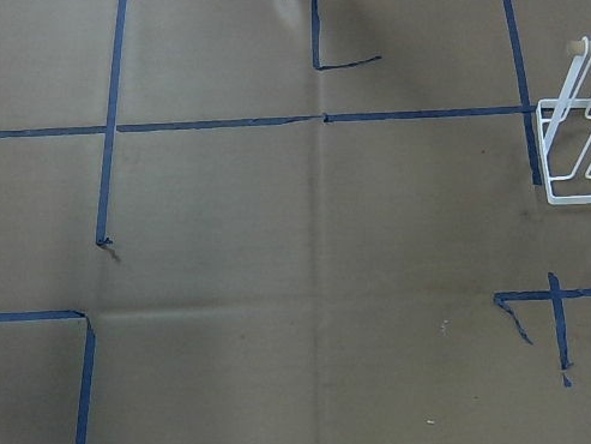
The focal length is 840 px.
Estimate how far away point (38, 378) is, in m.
0.869
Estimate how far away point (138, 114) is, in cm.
99.8
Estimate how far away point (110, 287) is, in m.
0.907
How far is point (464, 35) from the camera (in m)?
1.027
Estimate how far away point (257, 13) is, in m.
1.050
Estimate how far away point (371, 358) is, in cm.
85.9
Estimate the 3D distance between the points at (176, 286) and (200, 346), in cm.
7.7
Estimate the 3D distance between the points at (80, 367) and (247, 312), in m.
0.182
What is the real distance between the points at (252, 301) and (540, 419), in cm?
31.8
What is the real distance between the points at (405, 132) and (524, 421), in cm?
36.2
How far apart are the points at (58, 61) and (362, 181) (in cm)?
41.9
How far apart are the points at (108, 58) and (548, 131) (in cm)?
53.7
